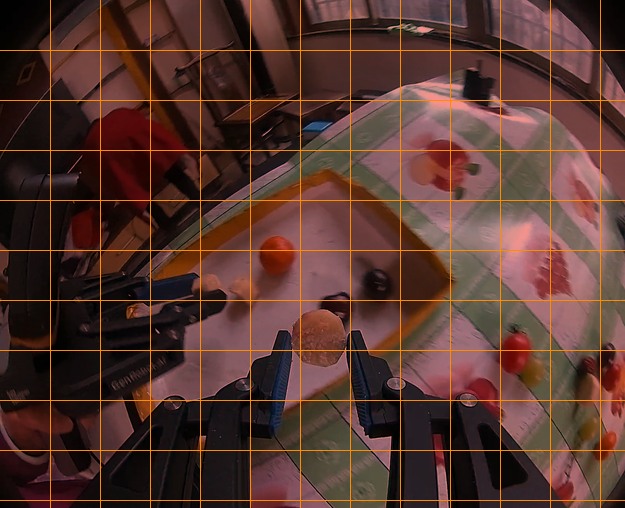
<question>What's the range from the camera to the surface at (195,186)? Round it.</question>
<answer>The depth is 132 centimeters.</answer>
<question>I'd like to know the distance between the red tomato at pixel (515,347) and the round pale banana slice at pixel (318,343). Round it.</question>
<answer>They're about 16 centimeters apart.</answer>
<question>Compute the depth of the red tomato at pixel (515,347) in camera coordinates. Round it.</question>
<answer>14 centimeters.</answer>
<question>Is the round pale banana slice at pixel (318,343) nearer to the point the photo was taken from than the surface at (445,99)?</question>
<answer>yes</answer>
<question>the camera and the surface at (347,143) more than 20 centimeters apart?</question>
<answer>yes</answer>
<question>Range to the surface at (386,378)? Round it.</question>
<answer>Close to 8 centimeters.</answer>
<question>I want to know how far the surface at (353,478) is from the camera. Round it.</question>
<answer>The surface at (353,478) sits about 14 centimeters away.</answer>
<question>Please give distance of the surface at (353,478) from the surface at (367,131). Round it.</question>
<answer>My estimate is 39 centimeters.</answer>
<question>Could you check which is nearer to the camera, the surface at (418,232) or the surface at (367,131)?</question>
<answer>I'd say the surface at (418,232).</answer>
